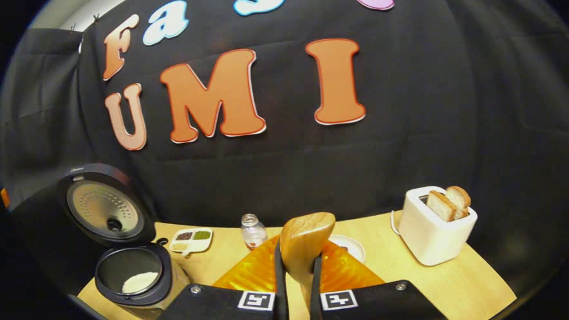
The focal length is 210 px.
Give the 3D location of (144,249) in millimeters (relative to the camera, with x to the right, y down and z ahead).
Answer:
(-327, 243, 356)

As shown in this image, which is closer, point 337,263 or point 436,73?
point 337,263

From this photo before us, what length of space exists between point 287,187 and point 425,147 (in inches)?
20.06

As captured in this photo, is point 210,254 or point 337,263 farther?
point 210,254

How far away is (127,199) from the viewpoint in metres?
0.35

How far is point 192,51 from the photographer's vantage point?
0.56 meters

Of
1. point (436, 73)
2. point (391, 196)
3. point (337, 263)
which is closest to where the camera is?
point (337, 263)

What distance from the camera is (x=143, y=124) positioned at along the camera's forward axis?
2.237ft

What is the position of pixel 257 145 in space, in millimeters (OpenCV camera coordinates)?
(-87, -52, 651)

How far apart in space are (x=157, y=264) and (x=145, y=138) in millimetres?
588

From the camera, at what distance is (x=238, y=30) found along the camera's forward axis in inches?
20.67

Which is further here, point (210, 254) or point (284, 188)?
point (284, 188)

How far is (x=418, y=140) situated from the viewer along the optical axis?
0.59 meters

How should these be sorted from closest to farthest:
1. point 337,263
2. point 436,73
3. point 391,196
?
1. point 337,263
2. point 436,73
3. point 391,196

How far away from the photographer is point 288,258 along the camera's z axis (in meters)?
0.11

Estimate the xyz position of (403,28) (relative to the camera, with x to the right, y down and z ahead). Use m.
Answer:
(0.391, -0.486, 0.465)

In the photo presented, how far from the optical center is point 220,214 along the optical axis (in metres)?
0.77

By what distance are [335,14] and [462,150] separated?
2.395 ft

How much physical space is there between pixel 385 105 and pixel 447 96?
0.27 meters

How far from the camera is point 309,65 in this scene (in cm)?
54.8

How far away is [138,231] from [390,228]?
0.69 metres

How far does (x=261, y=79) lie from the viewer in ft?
1.89

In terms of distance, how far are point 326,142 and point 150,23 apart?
89.9 centimetres
